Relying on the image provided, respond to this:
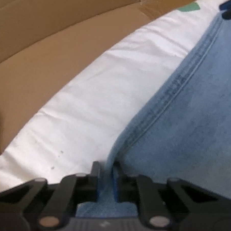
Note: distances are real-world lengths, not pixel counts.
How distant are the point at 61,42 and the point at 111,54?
0.294ft

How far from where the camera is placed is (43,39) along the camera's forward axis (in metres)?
0.257

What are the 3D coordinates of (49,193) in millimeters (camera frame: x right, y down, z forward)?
(-33, 39, 84)

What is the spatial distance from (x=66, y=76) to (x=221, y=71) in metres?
0.178

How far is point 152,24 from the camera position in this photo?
21.9cm

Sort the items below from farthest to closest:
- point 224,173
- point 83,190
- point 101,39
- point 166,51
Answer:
point 101,39 → point 166,51 → point 224,173 → point 83,190

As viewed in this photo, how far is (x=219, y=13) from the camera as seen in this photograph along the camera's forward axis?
0.708ft

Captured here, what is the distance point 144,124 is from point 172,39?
0.388ft

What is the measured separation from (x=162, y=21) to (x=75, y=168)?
0.205m

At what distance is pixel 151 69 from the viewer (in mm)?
191

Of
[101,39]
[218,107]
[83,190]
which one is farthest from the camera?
[101,39]

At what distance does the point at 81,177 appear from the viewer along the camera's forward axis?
0.101m

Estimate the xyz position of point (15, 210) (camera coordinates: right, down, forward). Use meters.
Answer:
(-0.039, 0.037, 0.059)

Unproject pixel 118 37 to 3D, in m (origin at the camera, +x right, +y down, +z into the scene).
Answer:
(0.005, -0.101, 0.229)

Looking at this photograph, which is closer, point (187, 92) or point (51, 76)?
point (187, 92)

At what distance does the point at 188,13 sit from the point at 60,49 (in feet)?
0.616

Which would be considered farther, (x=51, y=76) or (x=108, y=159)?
(x=51, y=76)

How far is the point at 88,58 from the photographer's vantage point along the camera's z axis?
0.223m

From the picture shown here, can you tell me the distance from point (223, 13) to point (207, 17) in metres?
0.027

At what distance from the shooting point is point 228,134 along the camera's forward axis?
15.2 centimetres

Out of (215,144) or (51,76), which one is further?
(51,76)

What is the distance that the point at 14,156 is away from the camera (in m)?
0.167

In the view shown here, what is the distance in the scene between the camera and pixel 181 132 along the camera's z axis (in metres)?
0.155
